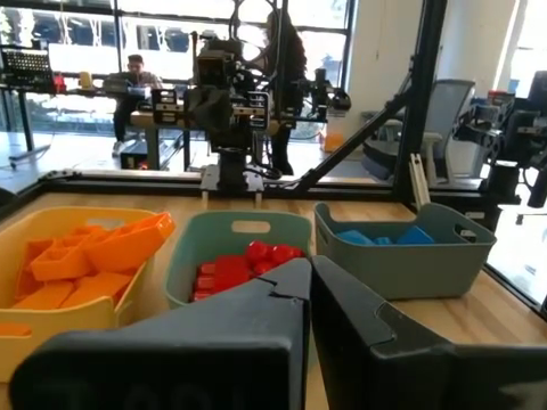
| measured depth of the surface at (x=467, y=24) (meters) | 3.95 |
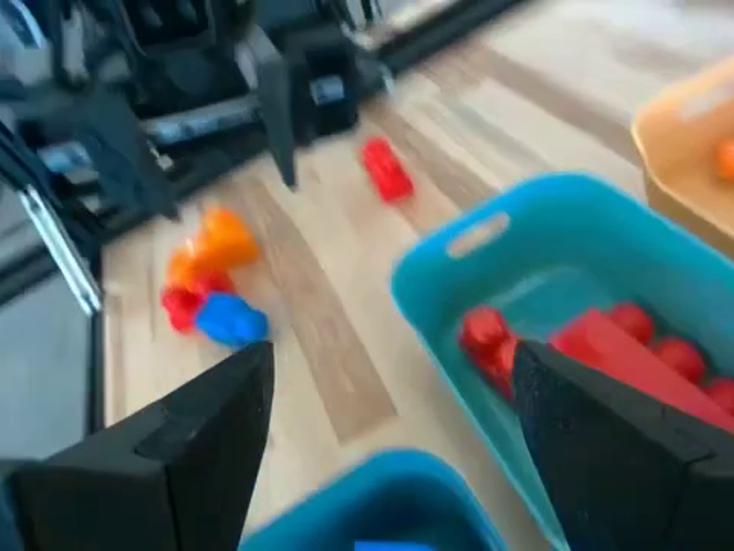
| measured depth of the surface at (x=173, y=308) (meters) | 0.44 |
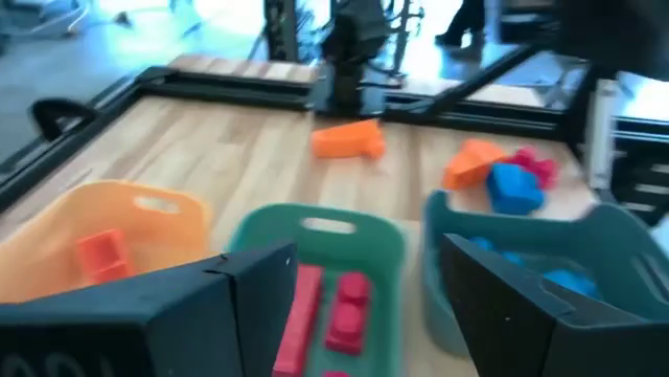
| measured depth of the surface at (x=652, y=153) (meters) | 0.54 |
